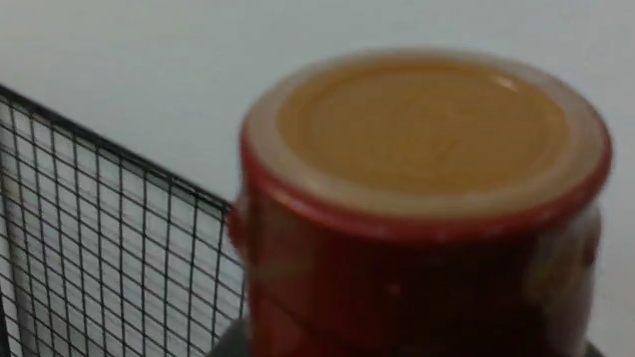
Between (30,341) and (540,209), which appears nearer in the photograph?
(540,209)

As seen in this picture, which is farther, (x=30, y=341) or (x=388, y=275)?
(x=30, y=341)

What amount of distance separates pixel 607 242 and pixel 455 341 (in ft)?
0.581

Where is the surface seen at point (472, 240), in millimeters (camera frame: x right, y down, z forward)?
(11, 4, 65)

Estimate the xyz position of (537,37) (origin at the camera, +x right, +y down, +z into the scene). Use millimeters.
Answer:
(55, -35, 224)

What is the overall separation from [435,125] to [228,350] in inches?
1.74

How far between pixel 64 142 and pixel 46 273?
0.084 meters

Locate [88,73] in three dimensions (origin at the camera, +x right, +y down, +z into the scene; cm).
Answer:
(-8.8, -4.1, 35.5)

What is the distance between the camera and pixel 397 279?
0.217 feet

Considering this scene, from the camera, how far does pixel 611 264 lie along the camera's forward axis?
0.236 meters

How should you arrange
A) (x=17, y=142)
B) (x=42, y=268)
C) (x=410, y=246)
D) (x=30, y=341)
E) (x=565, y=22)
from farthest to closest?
1. (x=30, y=341)
2. (x=42, y=268)
3. (x=17, y=142)
4. (x=565, y=22)
5. (x=410, y=246)

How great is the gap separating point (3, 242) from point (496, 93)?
0.422 metres

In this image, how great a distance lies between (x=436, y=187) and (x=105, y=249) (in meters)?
0.351

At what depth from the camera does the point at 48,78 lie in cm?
37.4

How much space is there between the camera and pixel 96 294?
42.2cm

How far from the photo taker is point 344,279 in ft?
0.222

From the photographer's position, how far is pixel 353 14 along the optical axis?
25.9cm

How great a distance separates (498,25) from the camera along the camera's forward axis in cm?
22.9

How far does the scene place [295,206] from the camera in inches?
2.66

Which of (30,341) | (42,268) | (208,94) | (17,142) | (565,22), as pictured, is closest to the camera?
(565,22)

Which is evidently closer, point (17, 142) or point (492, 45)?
point (492, 45)

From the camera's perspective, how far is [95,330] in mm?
435
